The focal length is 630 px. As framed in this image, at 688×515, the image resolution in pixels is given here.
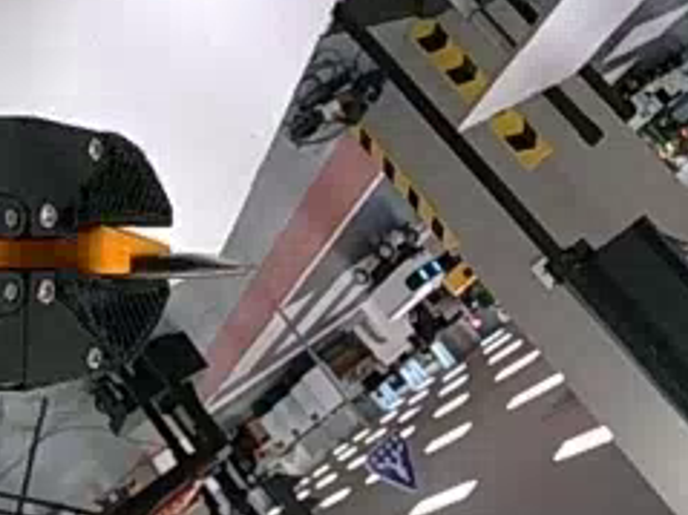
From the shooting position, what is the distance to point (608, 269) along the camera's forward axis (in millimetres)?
1719

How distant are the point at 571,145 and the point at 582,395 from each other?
1.11m

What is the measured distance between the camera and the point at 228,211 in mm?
847

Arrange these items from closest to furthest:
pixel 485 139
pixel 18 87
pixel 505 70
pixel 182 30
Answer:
pixel 18 87 < pixel 182 30 < pixel 505 70 < pixel 485 139

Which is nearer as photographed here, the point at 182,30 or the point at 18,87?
the point at 18,87

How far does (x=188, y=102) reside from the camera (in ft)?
1.86

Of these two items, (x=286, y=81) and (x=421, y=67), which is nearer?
(x=286, y=81)

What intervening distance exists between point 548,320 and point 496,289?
27.4 centimetres

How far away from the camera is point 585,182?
2577mm

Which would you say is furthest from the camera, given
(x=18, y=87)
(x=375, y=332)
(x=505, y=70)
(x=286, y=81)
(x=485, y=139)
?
(x=375, y=332)

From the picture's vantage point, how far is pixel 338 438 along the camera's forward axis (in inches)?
338.06

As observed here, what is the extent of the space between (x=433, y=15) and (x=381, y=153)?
2.237 feet

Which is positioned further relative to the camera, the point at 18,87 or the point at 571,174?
the point at 571,174

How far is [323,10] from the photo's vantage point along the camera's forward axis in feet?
1.92

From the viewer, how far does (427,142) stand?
2.84 metres

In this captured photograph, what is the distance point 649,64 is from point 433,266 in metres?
5.30

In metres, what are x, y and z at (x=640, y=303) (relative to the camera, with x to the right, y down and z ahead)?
(0.823, 0.128, 1.697)

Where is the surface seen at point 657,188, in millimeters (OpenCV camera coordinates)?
(1395, -307, 2711)

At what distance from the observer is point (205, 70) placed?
1.784 feet

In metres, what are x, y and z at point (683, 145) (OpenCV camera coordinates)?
(5.940, -1.964, 10.631)

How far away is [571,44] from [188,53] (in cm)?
111.7

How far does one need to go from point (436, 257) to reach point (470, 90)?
4754mm

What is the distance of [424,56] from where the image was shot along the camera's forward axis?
2664 mm
